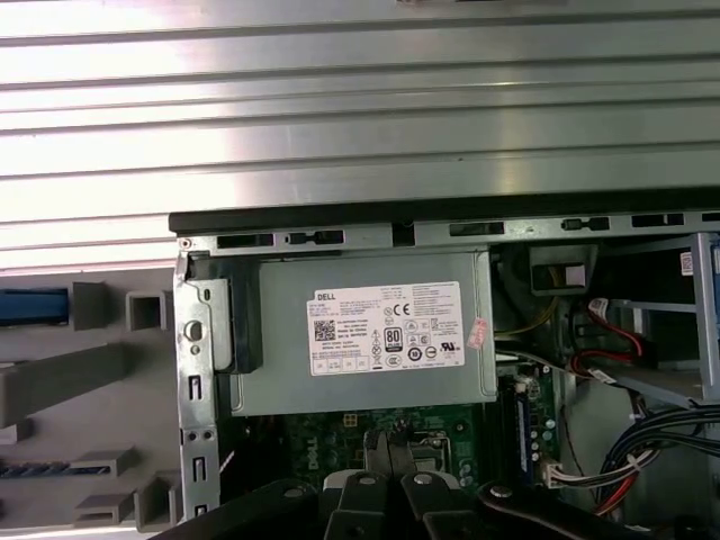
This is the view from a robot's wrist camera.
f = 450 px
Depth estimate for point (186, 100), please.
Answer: Roughly 15.0 in.
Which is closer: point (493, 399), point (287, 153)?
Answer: Point (493, 399).
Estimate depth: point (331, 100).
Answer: Roughly 15.1 in.
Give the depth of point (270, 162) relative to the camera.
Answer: Roughly 15.0 in.
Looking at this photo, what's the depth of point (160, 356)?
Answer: Roughly 14.5 in.
